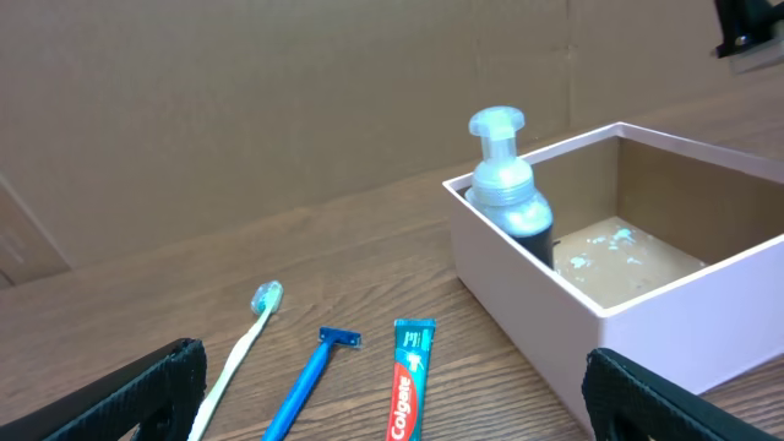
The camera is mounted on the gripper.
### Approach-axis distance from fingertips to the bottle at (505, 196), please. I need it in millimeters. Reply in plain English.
Measured along the approach axis, the fingertips are short of the bottle at (505, 196) by 178mm.

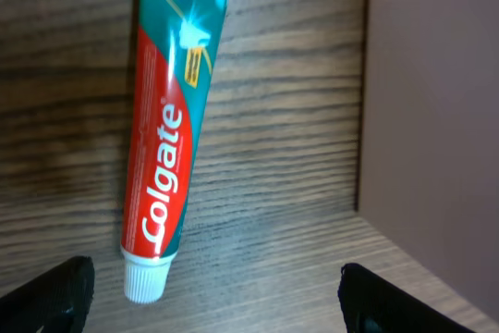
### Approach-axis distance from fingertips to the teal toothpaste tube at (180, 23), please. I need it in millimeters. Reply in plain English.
Measured along the approach axis, the fingertips are short of the teal toothpaste tube at (180, 23) by 27mm.

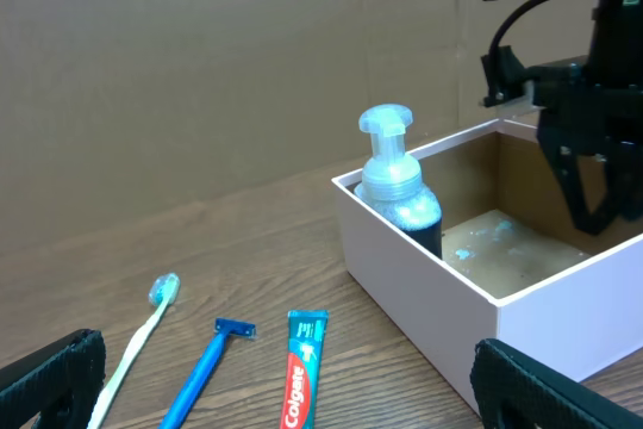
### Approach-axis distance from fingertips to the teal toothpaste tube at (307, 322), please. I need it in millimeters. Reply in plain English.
Measured along the approach axis, the fingertips are short of the teal toothpaste tube at (307, 322) by 187mm.

